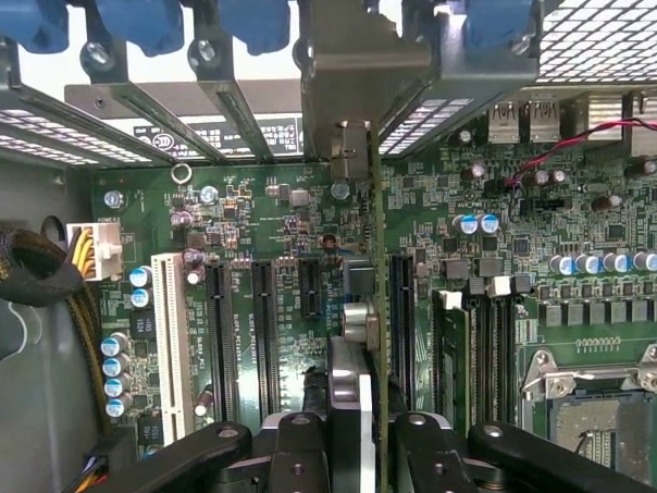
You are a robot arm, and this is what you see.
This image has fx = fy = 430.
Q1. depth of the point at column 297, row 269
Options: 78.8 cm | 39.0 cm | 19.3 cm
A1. 19.3 cm

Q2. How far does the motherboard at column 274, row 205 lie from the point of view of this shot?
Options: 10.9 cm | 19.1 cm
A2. 19.1 cm

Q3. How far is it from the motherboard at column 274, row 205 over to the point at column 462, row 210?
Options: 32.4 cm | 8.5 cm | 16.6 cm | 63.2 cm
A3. 8.5 cm

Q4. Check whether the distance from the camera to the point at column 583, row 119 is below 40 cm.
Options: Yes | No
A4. Yes

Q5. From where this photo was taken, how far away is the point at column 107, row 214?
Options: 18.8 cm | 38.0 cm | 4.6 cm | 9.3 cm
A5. 18.8 cm

